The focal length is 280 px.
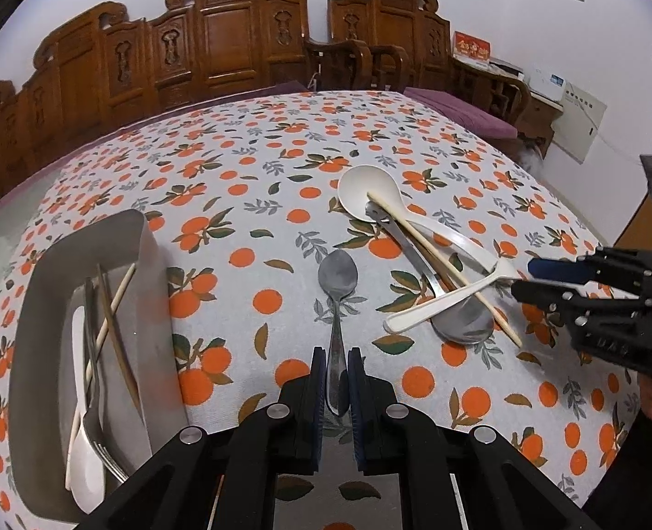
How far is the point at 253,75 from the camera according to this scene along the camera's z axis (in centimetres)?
99.2

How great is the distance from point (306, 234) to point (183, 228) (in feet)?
0.395

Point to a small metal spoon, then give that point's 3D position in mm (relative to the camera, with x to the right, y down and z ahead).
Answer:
(338, 276), at (9, 8, 200)

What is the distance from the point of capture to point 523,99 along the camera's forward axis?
851mm

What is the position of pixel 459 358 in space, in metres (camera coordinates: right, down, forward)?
(0.090, 0.062, 0.167)

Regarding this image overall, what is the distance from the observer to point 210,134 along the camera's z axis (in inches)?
15.96

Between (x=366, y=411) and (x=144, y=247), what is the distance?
168 millimetres

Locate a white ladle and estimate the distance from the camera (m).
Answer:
(372, 188), 0.257 m

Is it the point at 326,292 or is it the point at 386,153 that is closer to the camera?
the point at 326,292

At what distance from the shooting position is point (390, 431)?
0.225 ft

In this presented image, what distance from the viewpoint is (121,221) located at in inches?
7.11

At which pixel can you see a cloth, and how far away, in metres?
(269, 166), 0.323 metres

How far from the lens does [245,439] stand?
0.201 ft

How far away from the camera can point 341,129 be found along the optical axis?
0.413 metres

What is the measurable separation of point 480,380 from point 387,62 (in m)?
0.987

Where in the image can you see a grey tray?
[38,304]

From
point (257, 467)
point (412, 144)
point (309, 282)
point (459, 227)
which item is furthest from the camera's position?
point (412, 144)

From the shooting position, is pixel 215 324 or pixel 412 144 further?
pixel 412 144

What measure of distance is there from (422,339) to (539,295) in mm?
91

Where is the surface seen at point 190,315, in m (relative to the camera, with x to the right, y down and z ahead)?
(-0.097, 0.035, 0.184)

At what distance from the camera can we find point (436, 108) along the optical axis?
0.853m
